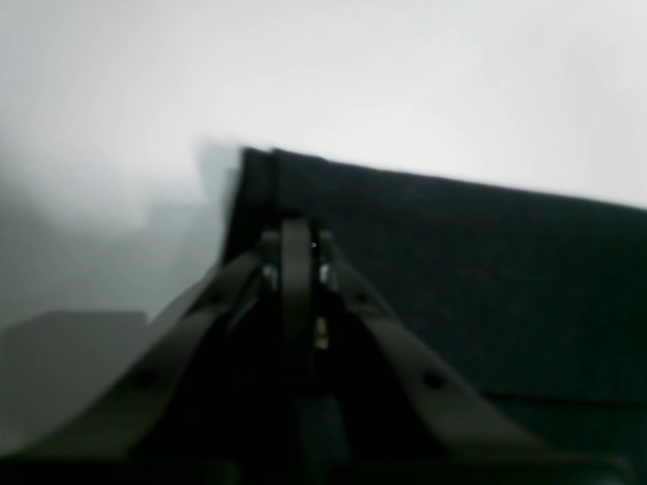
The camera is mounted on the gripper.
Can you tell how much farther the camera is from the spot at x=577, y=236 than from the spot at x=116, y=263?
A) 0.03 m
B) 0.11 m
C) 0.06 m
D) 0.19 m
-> A)
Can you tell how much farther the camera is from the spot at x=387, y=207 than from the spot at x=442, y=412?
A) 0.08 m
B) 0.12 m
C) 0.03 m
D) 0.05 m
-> A)
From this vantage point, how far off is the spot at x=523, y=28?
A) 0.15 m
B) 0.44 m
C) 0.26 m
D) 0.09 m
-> A)
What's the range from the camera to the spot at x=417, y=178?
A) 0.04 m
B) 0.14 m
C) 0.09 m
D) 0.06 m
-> B)
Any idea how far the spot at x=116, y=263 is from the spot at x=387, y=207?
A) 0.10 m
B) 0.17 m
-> A)
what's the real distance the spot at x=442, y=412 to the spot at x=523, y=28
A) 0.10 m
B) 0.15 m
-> B)
